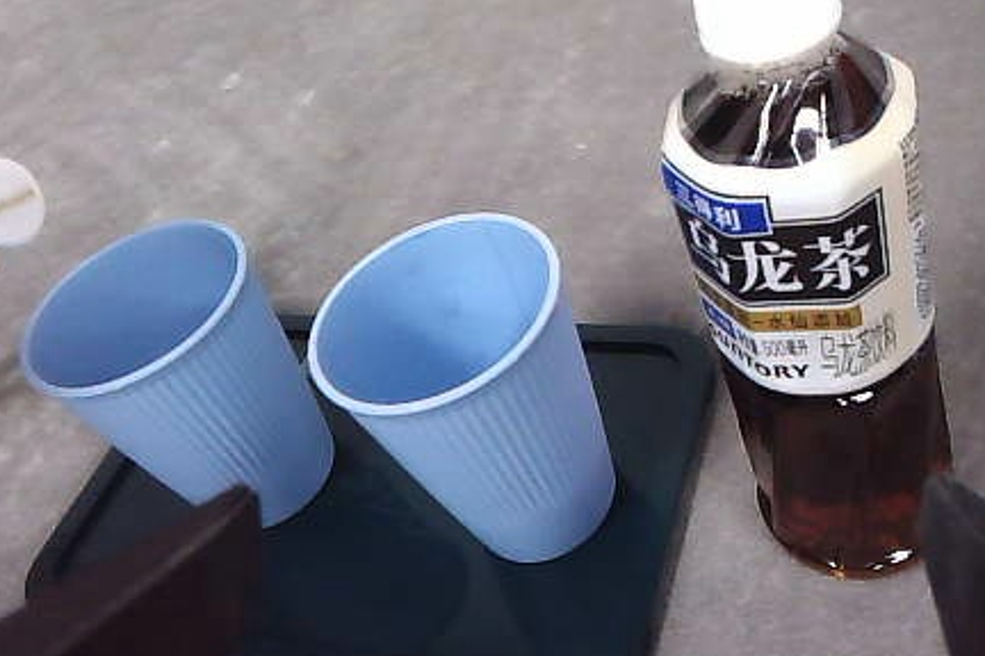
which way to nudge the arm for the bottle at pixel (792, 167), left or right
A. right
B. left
A
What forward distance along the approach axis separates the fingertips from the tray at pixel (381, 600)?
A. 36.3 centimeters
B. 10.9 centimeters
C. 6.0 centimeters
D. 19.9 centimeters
D
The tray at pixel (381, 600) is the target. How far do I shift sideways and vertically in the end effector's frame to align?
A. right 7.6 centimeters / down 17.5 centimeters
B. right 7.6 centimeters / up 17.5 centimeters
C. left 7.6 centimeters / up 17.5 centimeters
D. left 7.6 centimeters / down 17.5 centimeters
D
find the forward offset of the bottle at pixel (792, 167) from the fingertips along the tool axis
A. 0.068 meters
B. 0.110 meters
B
